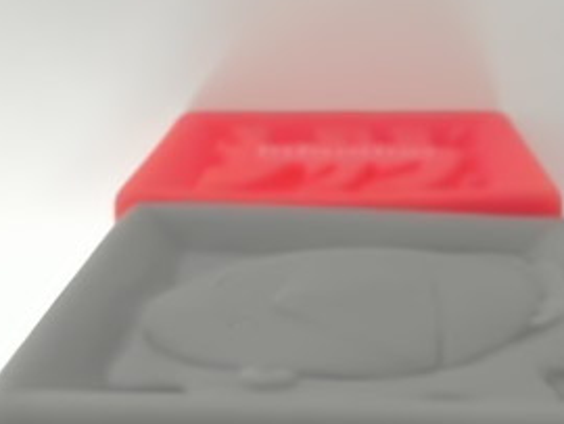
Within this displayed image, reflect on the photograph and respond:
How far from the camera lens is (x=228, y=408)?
0.079 metres

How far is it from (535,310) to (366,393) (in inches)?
0.96

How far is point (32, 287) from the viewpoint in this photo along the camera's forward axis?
0.616ft

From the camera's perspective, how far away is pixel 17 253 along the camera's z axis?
7.34 inches

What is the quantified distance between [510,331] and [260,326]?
0.022 metres

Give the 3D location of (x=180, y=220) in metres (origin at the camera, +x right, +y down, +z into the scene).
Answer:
(-0.011, 0.001, 0.121)

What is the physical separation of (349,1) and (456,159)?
0.127ft

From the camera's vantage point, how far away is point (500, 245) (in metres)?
0.119

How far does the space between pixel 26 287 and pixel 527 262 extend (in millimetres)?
103

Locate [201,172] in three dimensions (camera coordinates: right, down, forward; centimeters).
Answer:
(-1.0, -0.5, 14.0)

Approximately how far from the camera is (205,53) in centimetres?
17.5

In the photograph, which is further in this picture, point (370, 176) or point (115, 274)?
point (370, 176)

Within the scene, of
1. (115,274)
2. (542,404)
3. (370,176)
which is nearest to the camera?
(542,404)

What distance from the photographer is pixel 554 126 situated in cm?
17.3

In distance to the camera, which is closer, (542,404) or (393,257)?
(542,404)

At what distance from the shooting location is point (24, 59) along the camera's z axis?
0.582ft

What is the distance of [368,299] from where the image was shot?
0.100m

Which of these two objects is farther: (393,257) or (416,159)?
(416,159)

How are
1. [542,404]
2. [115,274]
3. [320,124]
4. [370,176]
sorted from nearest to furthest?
[542,404] < [115,274] < [370,176] < [320,124]

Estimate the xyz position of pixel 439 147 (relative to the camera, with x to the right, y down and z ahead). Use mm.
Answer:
(23, -9, 153)

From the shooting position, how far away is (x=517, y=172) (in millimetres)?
140

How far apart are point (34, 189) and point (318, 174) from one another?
64 mm
